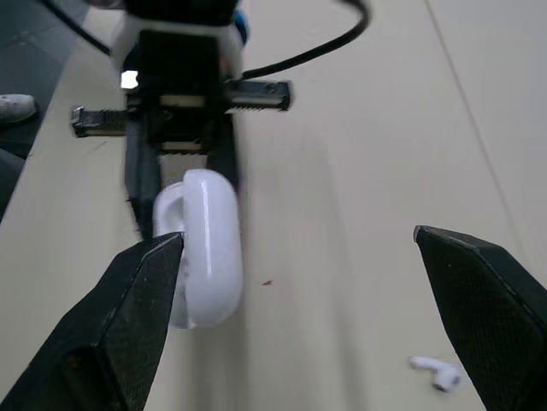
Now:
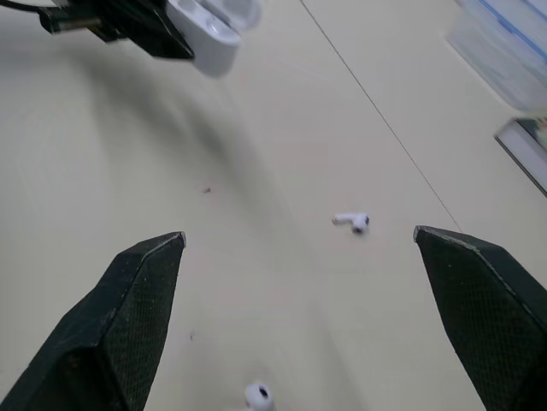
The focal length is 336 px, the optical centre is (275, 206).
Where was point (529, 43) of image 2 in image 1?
out of view
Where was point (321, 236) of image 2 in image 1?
[389, 366]
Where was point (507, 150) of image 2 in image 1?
out of view
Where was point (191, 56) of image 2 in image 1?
moved
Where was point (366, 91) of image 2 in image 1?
[490, 168]
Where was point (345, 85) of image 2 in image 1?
[466, 156]
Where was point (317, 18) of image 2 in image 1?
[452, 60]
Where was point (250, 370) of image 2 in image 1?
out of view
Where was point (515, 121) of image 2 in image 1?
out of view
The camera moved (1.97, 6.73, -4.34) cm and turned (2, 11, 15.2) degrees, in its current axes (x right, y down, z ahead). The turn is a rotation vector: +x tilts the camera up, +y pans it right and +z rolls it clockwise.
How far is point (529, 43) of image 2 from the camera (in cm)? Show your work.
In image 1: out of view, so can't triangulate
Depth ≈ 45.9 cm
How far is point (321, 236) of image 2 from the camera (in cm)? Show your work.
In image 1: (389, 366)
Lens distortion: small
Corrected for the turn = (389, 366) rotated by (-2, -11, -15.2) degrees = (360, 345)
Shift in y = 345 − 236 = 109 px
Pixels from centre = 345 − 206 = 139 px
Depth = (focal length × move down − pixels from centre × move ahead) ÷ shift = (336 × 6.73 − 139 × (-4.34)) ÷ 109 = (2261.28 − (-603.26)) ÷ 109 = 2864.54 ÷ 109 = 26.3 cm
